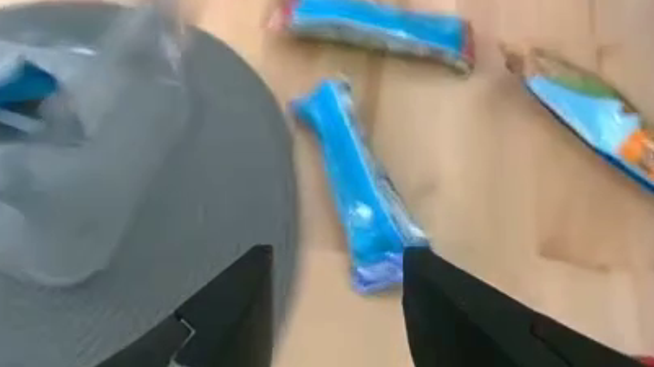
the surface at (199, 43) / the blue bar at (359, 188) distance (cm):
16.8
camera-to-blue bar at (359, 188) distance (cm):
26.5
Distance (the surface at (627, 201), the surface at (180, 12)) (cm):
30.7
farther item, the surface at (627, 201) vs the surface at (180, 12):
surface at (180, 12)
